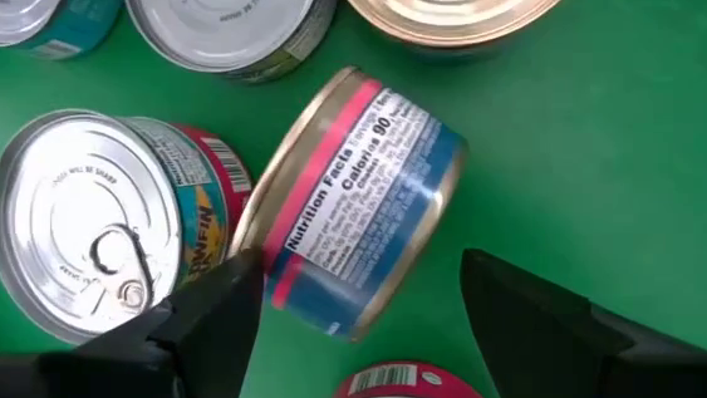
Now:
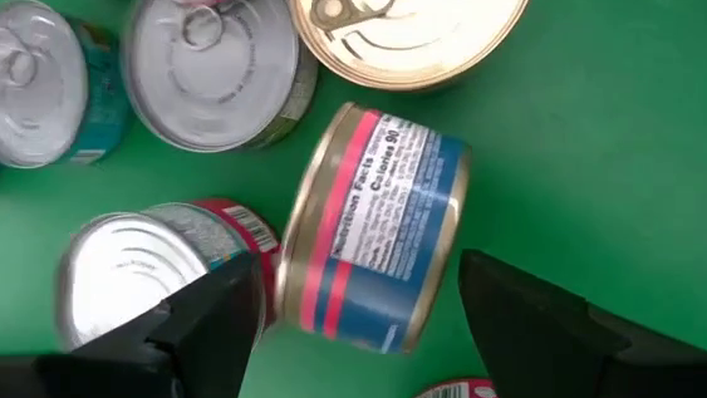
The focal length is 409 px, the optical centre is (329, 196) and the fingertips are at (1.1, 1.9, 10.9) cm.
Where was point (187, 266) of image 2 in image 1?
[152, 186]
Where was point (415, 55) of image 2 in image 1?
[442, 11]
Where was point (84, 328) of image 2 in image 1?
[23, 239]
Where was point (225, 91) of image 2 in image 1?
[230, 7]
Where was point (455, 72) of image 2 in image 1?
[480, 39]
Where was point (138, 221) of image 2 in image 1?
[108, 126]
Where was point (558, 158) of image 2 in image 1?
[555, 161]
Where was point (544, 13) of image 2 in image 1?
[581, 5]
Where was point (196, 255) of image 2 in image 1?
[164, 176]
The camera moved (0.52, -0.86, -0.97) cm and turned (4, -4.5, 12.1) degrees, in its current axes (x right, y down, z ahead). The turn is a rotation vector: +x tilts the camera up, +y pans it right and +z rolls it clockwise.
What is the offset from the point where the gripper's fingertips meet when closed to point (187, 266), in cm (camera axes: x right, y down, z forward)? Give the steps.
Match in image 1: (152, 186)
Lens distortion: small
Without the rotation = (152, 186) rotated by (-4, 4.5, -12.1) degrees = (193, 247)
Shift in y = 247 − 266 = -19 px
Pixels from centre = 247 − 196 = 51 px
Depth = (focal length × move down − pixels from centre × move ahead) / shift = (409 × (-0.86) − 51 × (-0.97)) / (-19) = (-351.74 − (-49.47)) / (-19) = -302.27 / (-19) = 15.9 cm
Right of the camera = (x − centre x) × depth / focal length = (187 − 329) × 15.9 / 409 = -5.5 cm
Down from the camera = (y − centre y) × depth / focal length = (266 − 196) × 15.9 / 409 = 2.7 cm
From the fingertips = (right, down, depth) − fingertips = (-5.5, 2.7, 15.9) − (1.1, 1.9, 10.9) = (-6.6, 0.8, 5.0) cm
If I closed now, would that point be between the fingertips? no
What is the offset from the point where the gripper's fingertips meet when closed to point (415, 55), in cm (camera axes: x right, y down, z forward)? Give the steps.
Match in image 1: (442, 11)
Lens distortion: small
Without the rotation = (442, 11) rotated by (-4, 4.5, -12.1) degrees = (435, 18)
Shift in y = 18 − 55 = -37 px
Pixels from centre = 18 − 196 = -178 px
Depth = (focal length × move down − pixels from centre × move ahead) / shift = (409 × (-0.86) − (-178) × (-0.97)) / (-37) = (-351.74 − 172.66) / (-37) = -524.4 / (-37) = 14.2 cm
Right of the camera = (x − centre x) × depth / focal length = (415 − 329) × 14.2 / 409 = 3.0 cm
Down from the camera = (y − centre y) × depth / focal length = (55 − 196) × 14.2 / 409 = -4.9 cm
From the fingertips = (right, down, depth) − fingertips = (3.0, -4.9, 14.2) − (1.1, 1.9, 10.9) = (1.9, -6.8, 3.3) cm
If I closed now, would that point be between the fingertips? no
